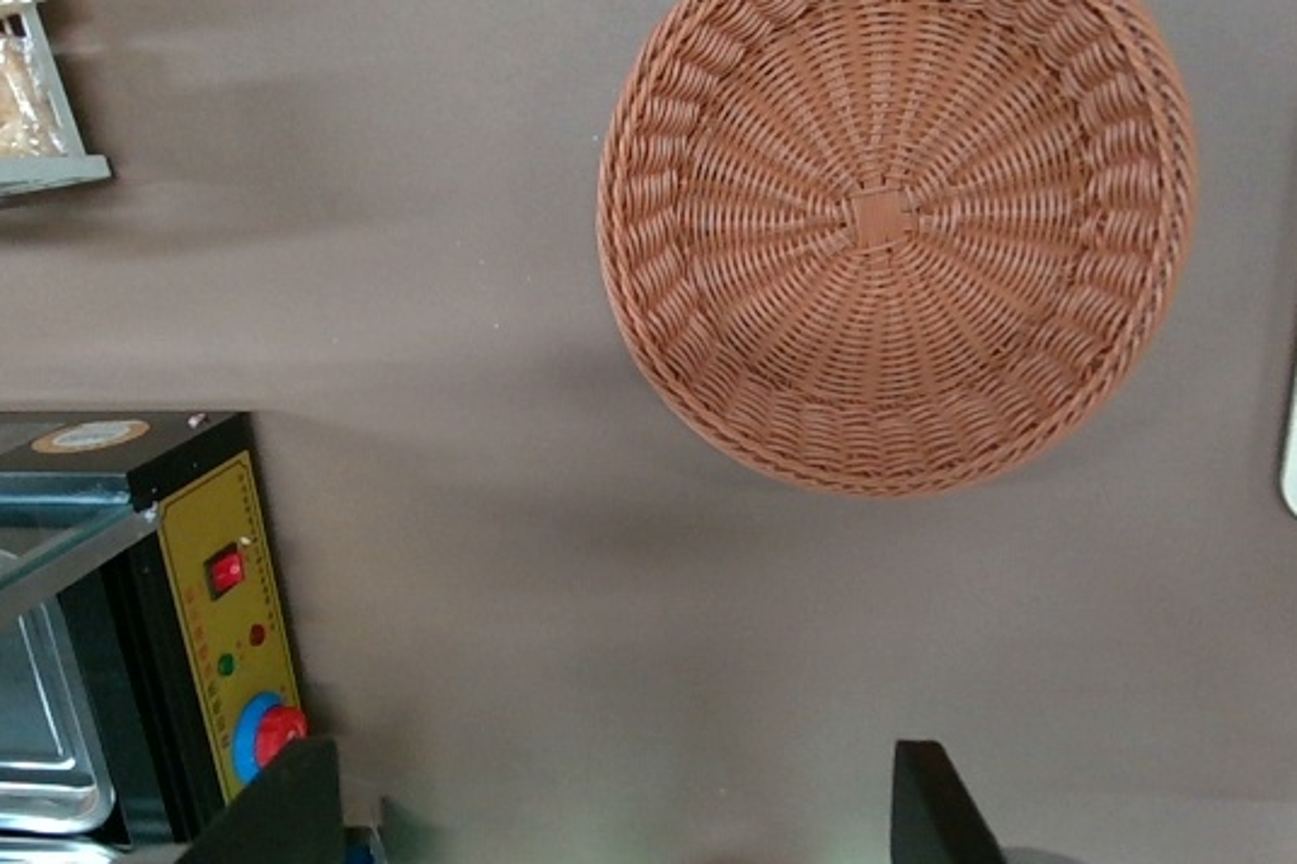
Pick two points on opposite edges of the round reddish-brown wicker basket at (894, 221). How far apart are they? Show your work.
Actual size ≈ 28.6 cm
Edge pixels: (601, 194), (1191, 194)
Size in pixels = 1191 - 601 = 590 px
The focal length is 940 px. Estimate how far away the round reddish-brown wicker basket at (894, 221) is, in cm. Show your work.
Distance from the camera = focal length · actual size / size in pixels = 940 · 28.6 / 590 = 45.6 cm
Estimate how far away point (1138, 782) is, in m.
0.620
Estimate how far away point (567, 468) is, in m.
0.591
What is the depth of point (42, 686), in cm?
54.6
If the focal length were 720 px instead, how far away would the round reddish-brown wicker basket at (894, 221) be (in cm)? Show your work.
Distance from the camera = focal length · actual size / size in pixels = 720 · 28.6 / 590 = 34.9 cm
